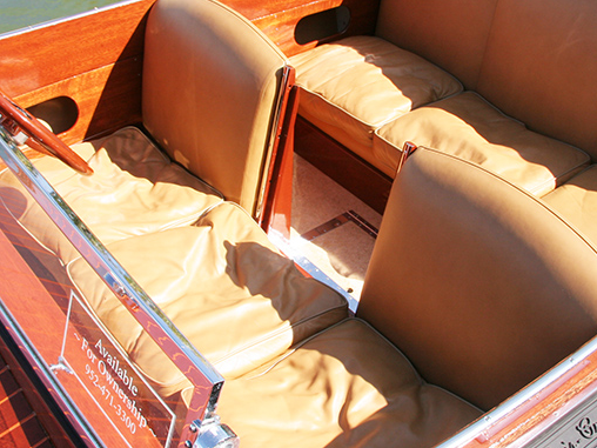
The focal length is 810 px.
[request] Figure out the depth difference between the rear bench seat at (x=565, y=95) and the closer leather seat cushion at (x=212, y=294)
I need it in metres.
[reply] 0.49 m
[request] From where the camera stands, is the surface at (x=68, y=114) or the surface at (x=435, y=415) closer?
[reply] The surface at (x=435, y=415)
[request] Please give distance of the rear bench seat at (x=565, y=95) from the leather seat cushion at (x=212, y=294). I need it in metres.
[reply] 1.06 m
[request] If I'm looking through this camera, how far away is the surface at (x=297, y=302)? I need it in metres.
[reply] 1.57 m
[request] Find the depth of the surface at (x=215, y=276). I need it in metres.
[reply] 1.62 m
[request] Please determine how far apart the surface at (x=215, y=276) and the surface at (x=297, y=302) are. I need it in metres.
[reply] 0.18 m
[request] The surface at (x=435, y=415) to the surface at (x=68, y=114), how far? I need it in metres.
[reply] 1.23 m
